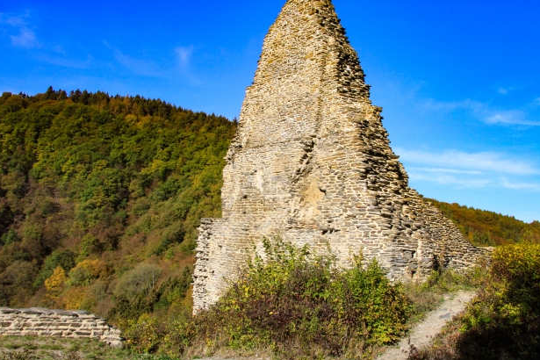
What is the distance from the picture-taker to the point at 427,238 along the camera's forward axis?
985 centimetres

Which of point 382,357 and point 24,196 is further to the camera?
point 24,196

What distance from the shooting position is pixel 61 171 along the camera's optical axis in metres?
52.8

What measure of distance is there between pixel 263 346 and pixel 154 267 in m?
26.6

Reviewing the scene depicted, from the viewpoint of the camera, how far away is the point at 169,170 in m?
48.8

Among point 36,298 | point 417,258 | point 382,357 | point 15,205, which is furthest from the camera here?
point 15,205

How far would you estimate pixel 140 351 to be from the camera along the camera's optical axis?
28.0 ft

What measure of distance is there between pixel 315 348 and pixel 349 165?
4.16 metres

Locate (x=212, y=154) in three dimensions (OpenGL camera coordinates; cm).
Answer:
(-582, 256, -4682)

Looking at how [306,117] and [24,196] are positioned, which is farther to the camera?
[24,196]

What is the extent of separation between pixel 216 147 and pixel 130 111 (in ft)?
69.3

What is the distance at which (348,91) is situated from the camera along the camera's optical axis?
1096cm

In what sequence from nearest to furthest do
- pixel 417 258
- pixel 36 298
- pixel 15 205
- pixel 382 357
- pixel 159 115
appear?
pixel 382 357, pixel 417 258, pixel 36 298, pixel 15 205, pixel 159 115

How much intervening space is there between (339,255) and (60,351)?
5499 mm

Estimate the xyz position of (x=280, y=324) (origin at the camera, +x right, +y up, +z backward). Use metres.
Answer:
(0.18, -2.47, -7.78)

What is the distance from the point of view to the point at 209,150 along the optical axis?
47.9m

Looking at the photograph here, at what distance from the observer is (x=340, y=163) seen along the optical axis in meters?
10.1

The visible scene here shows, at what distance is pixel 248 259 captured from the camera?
35.9 ft

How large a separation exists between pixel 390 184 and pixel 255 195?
350cm

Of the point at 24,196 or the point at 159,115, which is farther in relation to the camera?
the point at 159,115

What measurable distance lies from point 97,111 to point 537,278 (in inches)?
2371

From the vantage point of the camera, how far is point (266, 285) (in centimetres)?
881

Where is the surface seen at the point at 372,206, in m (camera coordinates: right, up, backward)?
(2.12, -0.55, -9.41)
